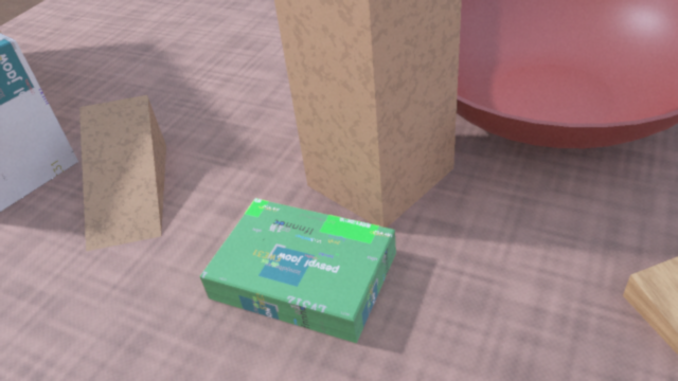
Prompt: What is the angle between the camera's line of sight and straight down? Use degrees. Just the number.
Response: 48

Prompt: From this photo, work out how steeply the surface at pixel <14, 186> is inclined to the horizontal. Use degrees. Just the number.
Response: 90

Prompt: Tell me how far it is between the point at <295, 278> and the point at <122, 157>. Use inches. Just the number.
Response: 5.7

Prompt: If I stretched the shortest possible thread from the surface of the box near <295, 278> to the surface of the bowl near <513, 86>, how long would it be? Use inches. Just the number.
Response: 3.2

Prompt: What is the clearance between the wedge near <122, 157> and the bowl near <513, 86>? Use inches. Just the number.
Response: 6.4

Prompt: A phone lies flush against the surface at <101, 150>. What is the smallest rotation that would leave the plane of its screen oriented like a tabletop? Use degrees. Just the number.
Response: 25

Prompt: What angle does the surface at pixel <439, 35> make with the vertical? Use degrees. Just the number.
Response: 0

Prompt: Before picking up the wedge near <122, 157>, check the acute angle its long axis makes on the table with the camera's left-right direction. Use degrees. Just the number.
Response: 79

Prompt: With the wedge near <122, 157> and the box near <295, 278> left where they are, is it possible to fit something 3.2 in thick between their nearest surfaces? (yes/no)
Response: no

